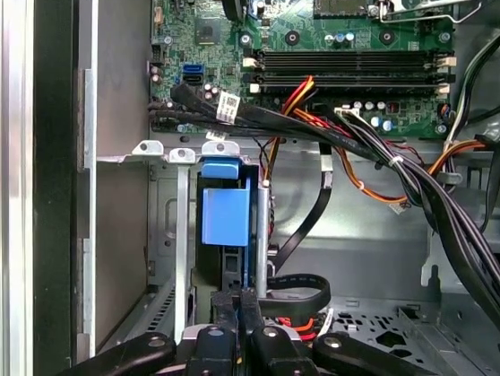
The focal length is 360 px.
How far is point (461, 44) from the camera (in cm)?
28.5
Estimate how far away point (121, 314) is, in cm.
24.9
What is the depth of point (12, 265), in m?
0.352
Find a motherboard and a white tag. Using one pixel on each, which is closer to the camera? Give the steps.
Motherboard: at (252, 19), depth ~ 29.5 cm
White tag: at (229, 101), depth ~ 22.6 cm
Comparison: 22.6 < 29.5
Closer: white tag
